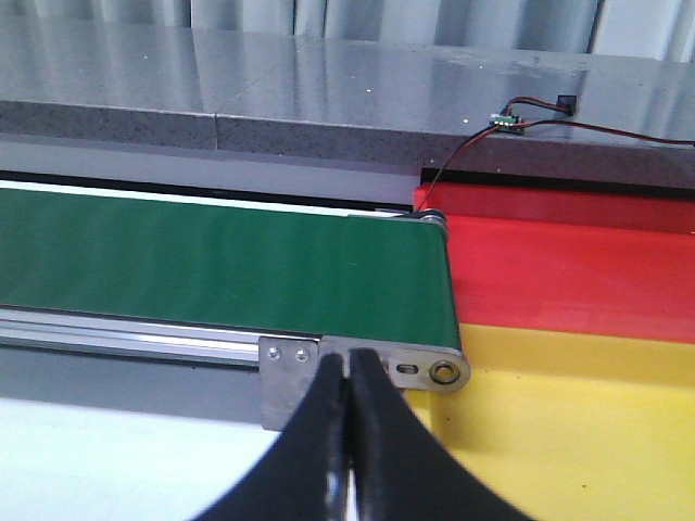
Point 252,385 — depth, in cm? Looks like 35.3cm.
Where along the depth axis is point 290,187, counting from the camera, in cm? Point 290,187 sits about 60.3cm away.
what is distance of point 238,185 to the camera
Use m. That's 0.608m.
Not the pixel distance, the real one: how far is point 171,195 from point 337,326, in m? Around 0.376m.
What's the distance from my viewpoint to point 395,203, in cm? Approximately 60.3cm.
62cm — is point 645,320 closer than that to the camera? yes
